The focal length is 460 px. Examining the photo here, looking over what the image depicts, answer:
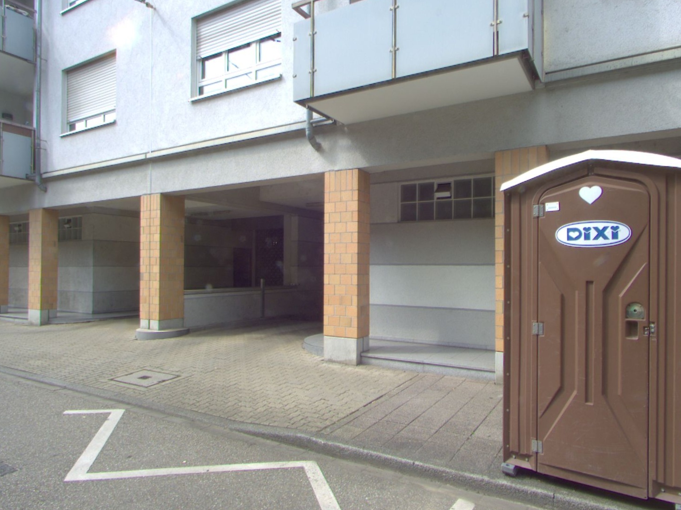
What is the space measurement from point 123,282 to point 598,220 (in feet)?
43.2

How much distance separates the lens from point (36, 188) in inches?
463

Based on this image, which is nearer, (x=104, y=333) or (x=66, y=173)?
(x=104, y=333)

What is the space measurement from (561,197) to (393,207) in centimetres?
491

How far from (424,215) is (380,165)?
1.52m

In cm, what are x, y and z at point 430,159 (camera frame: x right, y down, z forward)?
(122, -124, 618)

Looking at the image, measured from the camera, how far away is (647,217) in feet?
9.11

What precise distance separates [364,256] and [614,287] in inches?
166

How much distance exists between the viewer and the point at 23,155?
11.4 metres

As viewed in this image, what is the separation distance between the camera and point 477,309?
7.09m

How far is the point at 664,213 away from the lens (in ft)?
8.97

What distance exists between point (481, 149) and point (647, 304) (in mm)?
3423

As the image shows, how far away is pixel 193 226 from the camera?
15463 mm

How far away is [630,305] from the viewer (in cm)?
282

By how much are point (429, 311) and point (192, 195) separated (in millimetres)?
5612

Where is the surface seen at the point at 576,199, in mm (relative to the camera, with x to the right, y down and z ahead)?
(1550, -350, 2979)

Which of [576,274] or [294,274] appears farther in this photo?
[294,274]

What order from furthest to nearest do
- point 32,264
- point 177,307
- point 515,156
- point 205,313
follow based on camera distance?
1. point 32,264
2. point 205,313
3. point 177,307
4. point 515,156

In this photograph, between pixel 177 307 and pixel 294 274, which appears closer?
pixel 177 307

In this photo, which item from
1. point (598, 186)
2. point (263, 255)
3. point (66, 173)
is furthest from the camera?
point (263, 255)

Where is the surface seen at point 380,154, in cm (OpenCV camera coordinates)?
(58, -137, 655)

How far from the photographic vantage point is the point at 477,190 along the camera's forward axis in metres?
7.25

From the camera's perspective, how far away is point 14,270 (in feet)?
49.2
